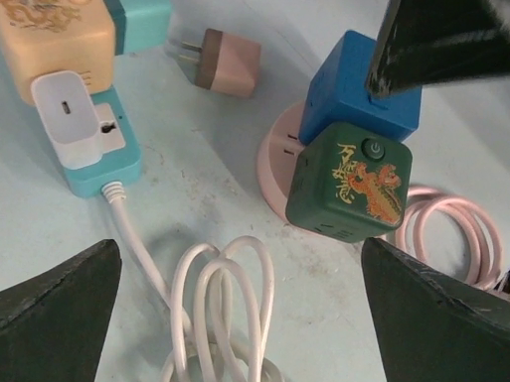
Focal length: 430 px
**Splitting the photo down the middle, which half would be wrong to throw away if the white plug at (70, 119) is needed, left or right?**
Left.

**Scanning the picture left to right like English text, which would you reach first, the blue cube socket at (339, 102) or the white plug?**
The white plug.

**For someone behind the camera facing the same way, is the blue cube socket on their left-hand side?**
No.

